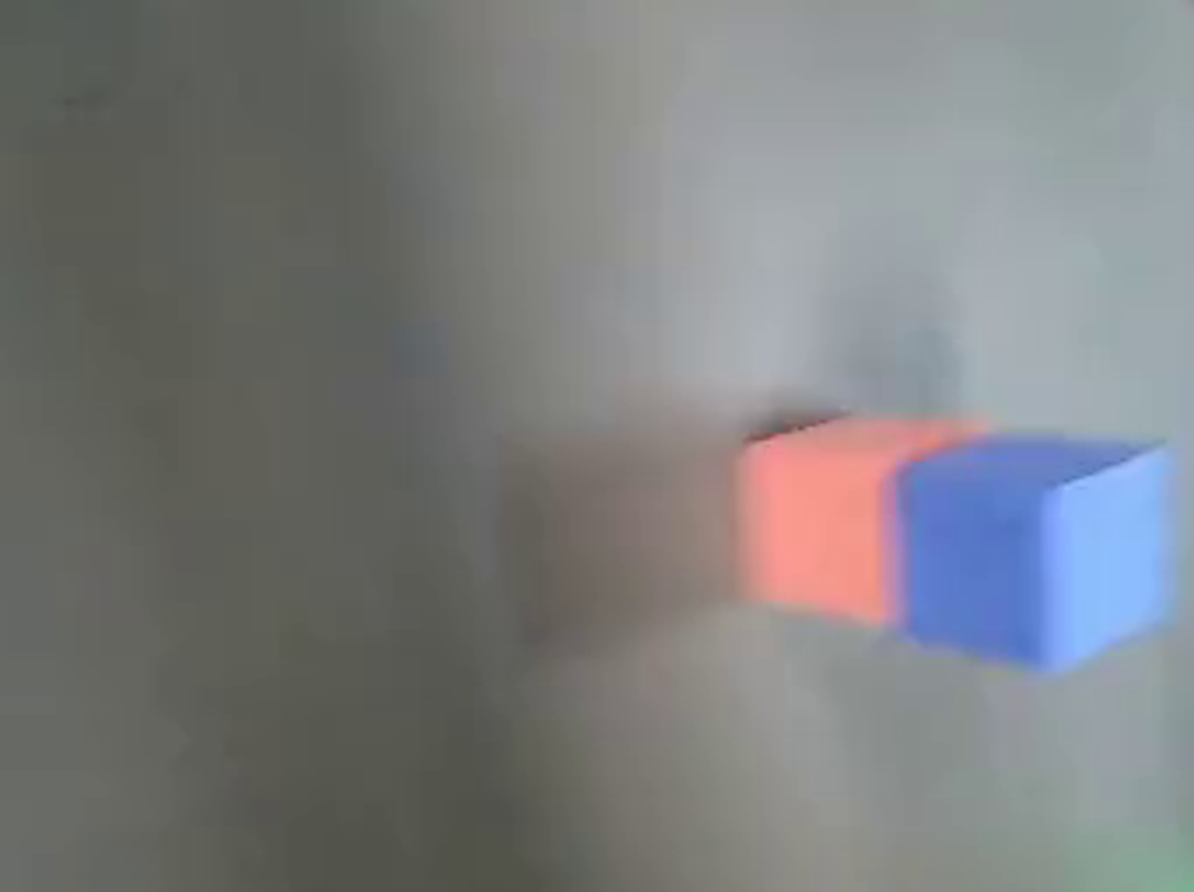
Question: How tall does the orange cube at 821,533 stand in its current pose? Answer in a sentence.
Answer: Its top is 0.062 meters up.

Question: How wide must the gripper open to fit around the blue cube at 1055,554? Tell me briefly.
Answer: Around 0.087 meters, I'd say.

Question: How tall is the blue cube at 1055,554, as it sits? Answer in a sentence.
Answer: I'd say 0.123 meters.

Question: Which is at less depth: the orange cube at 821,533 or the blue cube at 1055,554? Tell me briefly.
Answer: The blue cube, I think.

